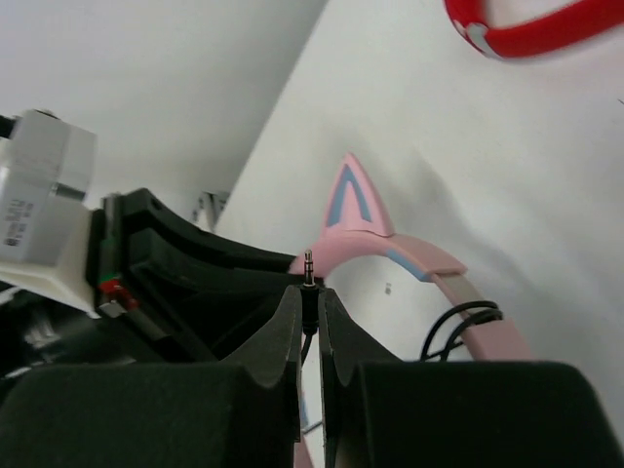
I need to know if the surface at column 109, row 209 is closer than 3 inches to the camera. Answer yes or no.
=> no
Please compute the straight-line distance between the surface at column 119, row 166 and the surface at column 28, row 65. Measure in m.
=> Close to 0.173 metres.
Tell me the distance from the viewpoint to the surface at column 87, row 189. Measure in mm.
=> I'd estimate 132 millimetres.
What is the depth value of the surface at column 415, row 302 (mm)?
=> It's about 267 millimetres away.
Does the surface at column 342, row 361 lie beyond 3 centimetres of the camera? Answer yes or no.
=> yes
